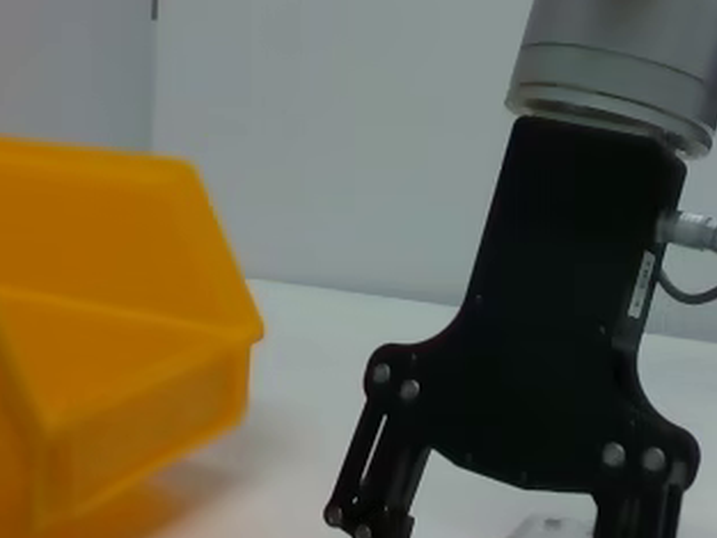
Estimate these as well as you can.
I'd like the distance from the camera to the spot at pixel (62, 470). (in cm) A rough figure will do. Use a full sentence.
The camera is separated from the spot at pixel (62, 470) by 41 cm.
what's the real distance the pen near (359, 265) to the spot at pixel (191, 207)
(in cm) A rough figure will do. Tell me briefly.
I don't see a pen.
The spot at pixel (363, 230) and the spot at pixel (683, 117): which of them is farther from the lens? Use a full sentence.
Between the spot at pixel (363, 230) and the spot at pixel (683, 117), the more distant from the lens is the spot at pixel (363, 230).
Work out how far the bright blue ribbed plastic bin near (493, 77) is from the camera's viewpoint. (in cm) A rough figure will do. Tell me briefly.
I can't spot any bright blue ribbed plastic bin.
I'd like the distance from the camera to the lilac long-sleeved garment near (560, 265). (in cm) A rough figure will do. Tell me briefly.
This photo doesn't show any lilac long-sleeved garment.
